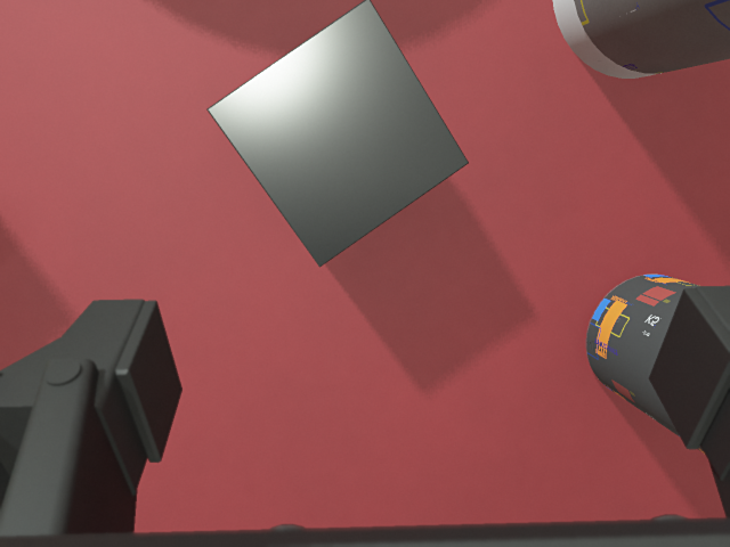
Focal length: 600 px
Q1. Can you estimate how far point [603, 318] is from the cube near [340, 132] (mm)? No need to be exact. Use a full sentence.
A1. In the real scene, the cube near [340, 132] and point [603, 318] are separated by 136 mm, point to point.

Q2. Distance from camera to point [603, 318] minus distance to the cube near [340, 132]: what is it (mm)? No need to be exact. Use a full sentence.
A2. The camera's distance to point [603, 318] is greater than its distance to the cube near [340, 132] by 70 mm.

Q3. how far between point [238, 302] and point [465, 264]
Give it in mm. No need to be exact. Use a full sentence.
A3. Taking depth into account, point [238, 302] and point [465, 264] are 89 mm apart.

